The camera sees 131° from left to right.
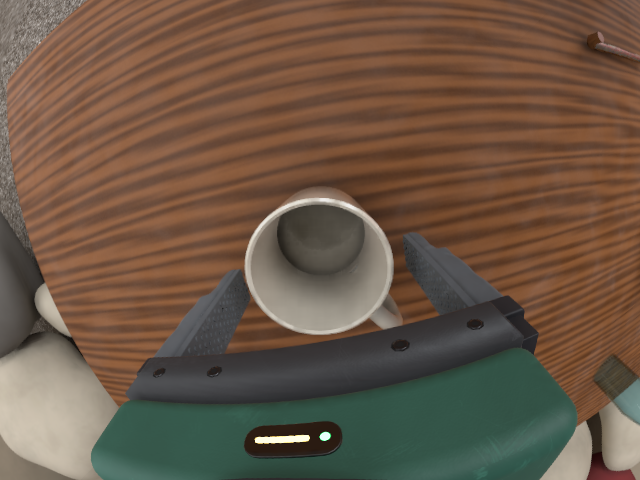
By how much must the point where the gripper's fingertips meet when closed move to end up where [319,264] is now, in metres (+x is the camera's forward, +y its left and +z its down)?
(0.030, 0.003, 0.000)

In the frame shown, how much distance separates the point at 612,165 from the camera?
0.184m

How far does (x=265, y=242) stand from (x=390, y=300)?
96 millimetres

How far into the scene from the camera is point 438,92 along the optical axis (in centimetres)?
18.0

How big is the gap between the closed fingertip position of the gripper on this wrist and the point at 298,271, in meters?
0.035

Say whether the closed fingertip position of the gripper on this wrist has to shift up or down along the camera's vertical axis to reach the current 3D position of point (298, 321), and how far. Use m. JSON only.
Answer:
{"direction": "down", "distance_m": 0.027}

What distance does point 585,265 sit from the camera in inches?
8.63

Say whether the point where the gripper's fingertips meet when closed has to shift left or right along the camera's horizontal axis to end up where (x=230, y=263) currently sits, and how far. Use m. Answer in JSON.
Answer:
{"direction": "left", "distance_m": 0.077}

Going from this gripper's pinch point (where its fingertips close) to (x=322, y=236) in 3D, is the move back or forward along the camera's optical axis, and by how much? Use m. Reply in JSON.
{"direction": "forward", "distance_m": 0.024}

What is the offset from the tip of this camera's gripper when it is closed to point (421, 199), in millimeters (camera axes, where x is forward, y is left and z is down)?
(20, -76, -51)

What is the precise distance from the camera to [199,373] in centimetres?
6.8

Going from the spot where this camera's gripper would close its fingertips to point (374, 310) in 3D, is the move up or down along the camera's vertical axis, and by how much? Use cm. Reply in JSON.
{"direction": "down", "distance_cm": 1.8}

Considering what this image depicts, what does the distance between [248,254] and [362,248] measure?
0.100m

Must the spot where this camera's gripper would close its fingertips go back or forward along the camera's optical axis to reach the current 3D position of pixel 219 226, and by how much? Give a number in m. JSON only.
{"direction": "forward", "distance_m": 0.029}

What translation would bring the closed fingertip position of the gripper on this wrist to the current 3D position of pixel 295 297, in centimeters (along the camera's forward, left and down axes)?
(-0.7, 1.8, 1.8)

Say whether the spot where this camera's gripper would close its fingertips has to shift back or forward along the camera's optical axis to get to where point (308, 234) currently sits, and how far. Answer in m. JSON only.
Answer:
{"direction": "forward", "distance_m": 0.024}

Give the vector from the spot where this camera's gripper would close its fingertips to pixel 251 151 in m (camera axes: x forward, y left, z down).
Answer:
(0.012, 0.053, -0.085)

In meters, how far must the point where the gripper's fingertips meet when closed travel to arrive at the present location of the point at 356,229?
0.043

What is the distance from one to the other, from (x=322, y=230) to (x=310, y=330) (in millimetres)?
82

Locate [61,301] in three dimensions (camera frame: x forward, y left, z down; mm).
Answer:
(246, 336, 80)
